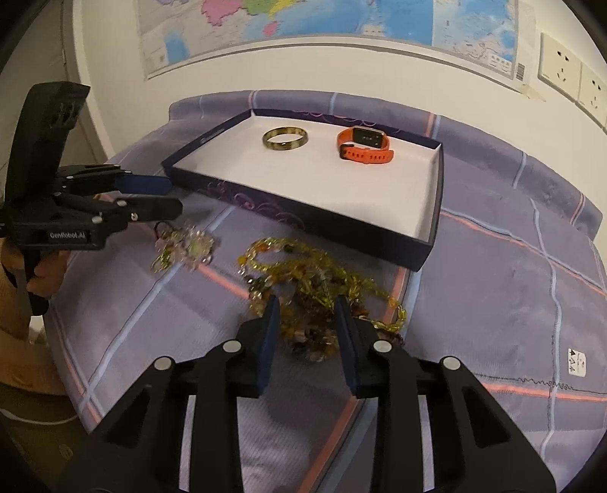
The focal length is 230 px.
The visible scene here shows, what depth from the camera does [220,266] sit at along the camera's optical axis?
172mm

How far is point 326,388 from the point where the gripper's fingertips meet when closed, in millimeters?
48

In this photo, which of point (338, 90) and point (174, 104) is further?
point (174, 104)

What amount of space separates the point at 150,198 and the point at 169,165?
5.41 inches

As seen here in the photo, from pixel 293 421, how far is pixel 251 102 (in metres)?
0.50

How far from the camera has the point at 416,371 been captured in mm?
64

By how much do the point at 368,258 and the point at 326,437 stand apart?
0.12 metres

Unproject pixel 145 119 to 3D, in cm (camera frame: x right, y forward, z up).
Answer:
(-61.9, 63.9, 47.8)

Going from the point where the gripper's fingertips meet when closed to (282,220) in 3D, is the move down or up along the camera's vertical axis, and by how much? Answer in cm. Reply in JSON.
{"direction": "up", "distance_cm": 5.6}

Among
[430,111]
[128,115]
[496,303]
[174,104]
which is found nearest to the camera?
[496,303]

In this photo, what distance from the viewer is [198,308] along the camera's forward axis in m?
0.15

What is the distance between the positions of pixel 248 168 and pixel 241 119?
138mm

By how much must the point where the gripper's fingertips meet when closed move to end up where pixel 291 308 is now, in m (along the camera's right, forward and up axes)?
(-0.010, 0.009, -0.003)

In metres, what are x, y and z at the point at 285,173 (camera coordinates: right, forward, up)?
(-0.022, 0.246, 0.077)

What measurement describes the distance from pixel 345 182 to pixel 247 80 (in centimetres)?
36.4

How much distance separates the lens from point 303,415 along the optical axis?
0.334 ft

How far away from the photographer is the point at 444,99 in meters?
0.26

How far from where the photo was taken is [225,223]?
0.20 metres

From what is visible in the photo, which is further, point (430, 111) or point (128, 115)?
point (128, 115)

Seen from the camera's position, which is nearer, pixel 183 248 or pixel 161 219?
pixel 161 219

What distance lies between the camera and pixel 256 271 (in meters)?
0.17

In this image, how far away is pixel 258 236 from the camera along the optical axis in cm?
19.0

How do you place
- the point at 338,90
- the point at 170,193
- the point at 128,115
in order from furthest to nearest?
1. the point at 128,115
2. the point at 338,90
3. the point at 170,193

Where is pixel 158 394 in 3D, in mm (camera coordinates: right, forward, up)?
(-43, 47, -44)

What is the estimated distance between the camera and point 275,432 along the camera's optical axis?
0.10m

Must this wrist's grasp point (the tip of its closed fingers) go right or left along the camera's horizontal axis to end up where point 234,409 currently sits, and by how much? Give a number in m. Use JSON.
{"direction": "left", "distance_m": 0.022}

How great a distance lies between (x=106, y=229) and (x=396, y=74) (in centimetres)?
40.5
